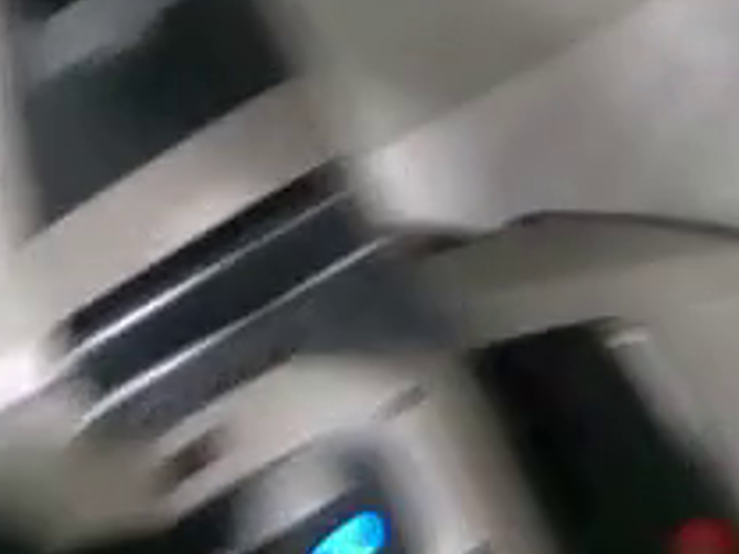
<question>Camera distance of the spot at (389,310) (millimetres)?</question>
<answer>451 mm.</answer>
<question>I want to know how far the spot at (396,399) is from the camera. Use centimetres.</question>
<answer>43.5 cm.</answer>
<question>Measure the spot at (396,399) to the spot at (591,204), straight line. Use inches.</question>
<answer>20.9 in.</answer>
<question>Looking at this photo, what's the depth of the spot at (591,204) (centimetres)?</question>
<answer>92.9 cm.</answer>
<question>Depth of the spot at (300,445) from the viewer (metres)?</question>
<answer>0.445 m.</answer>
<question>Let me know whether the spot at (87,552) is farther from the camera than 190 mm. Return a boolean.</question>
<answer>True</answer>
